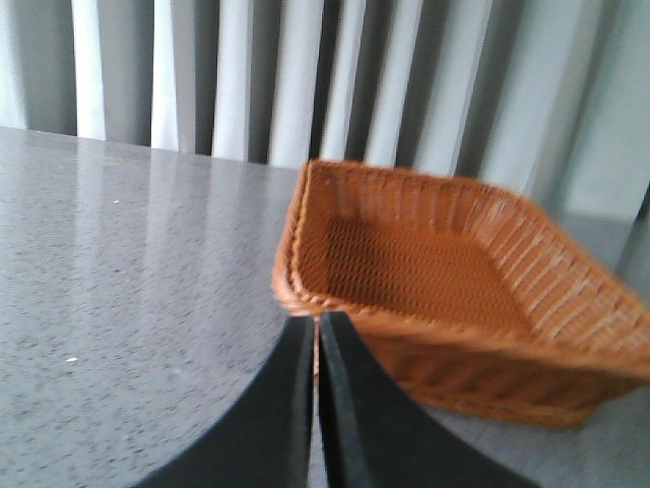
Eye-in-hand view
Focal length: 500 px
<question>Are my finger tips less than 10 cm off from the brown wicker basket at [568, 295]?</question>
<answer>no</answer>
